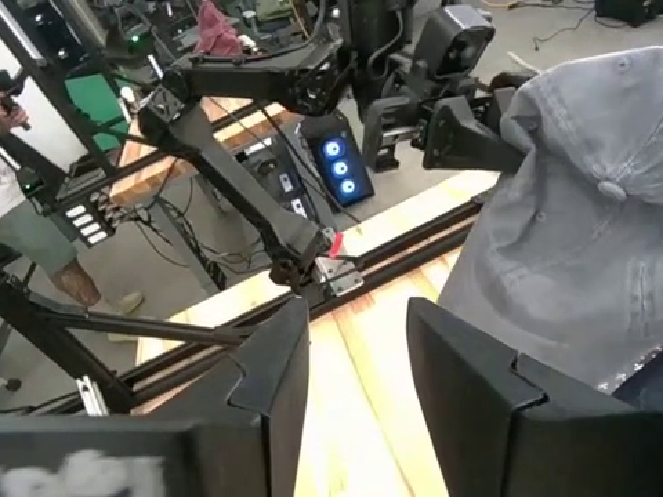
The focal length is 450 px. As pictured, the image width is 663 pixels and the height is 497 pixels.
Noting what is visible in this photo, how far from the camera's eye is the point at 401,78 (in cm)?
38.7

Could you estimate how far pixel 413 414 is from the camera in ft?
1.85

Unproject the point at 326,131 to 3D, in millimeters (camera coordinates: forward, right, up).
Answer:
(2277, -25, 595)

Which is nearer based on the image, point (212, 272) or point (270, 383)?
point (270, 383)

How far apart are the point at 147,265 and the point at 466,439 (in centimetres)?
285.3

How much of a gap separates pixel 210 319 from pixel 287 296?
0.534 ft

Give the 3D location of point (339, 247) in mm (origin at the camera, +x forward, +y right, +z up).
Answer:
(792, 13, 2)

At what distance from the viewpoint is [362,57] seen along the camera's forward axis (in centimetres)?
41.1

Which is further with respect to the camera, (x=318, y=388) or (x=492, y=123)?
(x=318, y=388)

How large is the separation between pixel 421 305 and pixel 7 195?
7.193 feet

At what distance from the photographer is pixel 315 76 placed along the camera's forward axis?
1.431 feet

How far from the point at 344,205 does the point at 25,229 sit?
5.052 feet

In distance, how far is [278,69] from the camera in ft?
1.50

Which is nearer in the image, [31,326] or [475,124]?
[475,124]

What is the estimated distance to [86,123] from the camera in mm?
1637

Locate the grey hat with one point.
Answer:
(618, 236)

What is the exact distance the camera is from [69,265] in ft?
7.04

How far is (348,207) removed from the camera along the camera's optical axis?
8.316ft
